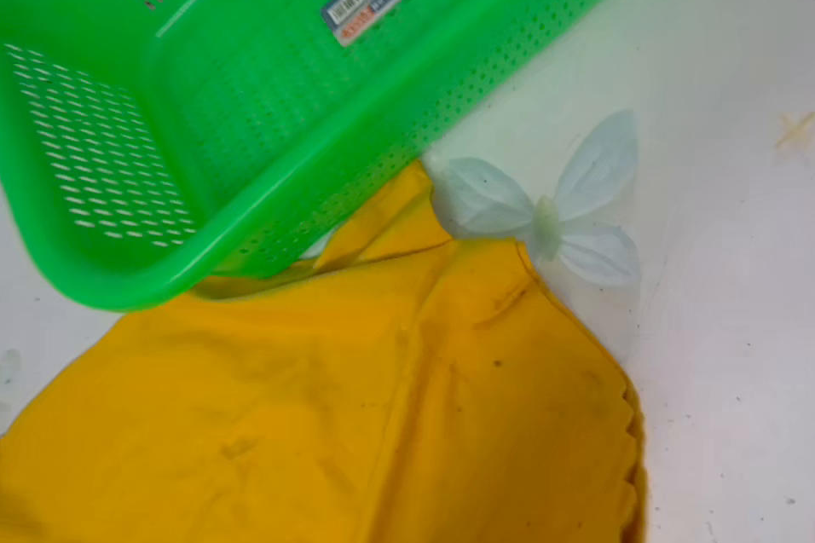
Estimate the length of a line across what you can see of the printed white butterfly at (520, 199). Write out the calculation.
Physical size ≈ 9.1 cm
Edge pixels: (445, 201), (617, 198)
Apparent size = √((617 - 445)² + (201 - 198)²) = 172 px
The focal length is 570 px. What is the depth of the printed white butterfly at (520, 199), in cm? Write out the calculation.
Depth = focal length × physical size / apparent size = 570 × 9.1 / 172 = 30.2 cm
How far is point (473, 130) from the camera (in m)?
0.32
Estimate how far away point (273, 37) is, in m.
0.36
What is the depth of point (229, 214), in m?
0.22
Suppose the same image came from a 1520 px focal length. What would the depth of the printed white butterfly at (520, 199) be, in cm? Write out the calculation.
Depth = focal length × physical size / apparent size = 1520 × 9.1 / 172 = 80.4 cm
